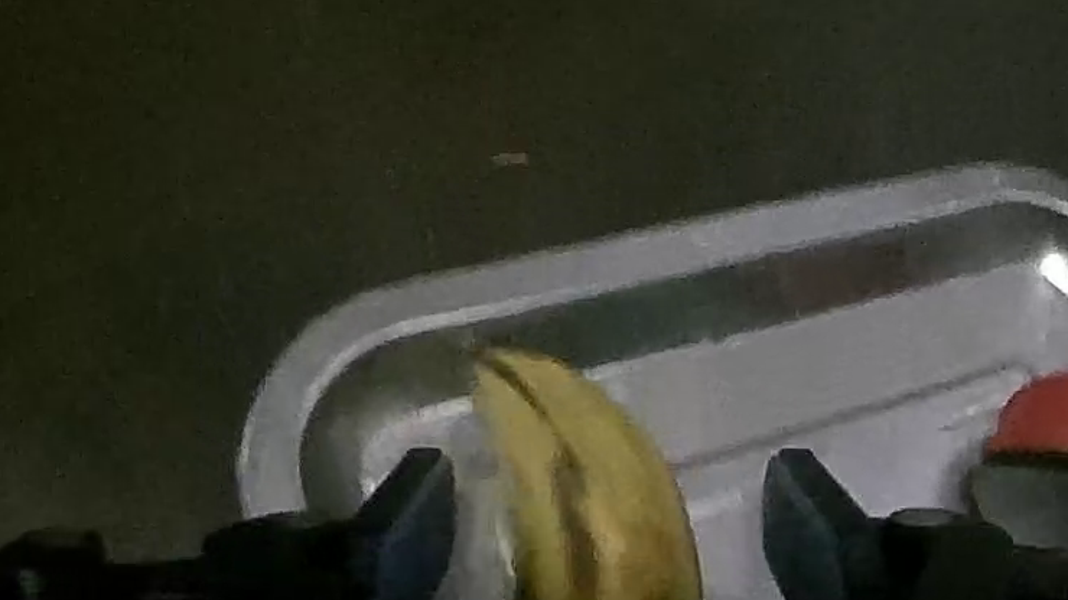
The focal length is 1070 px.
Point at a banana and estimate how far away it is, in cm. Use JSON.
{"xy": [598, 556], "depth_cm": 15.4}
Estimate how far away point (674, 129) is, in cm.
25.9
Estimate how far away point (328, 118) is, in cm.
24.6
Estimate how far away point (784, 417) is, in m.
0.21
